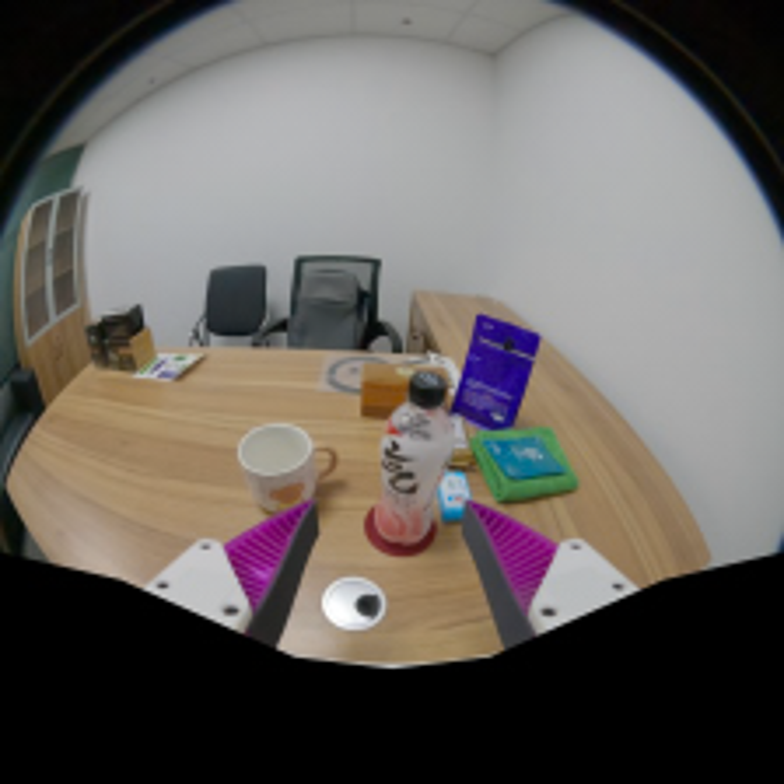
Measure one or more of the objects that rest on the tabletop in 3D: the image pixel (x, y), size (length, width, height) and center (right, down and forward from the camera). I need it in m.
1. white mug: [274, 460]; [0.110, 0.097, 0.090]; [-0.131, 0.102, 0.363] m
2. green cloth: [495, 481]; [0.179, 0.089, 0.024]; [0.202, 0.131, 0.430] m

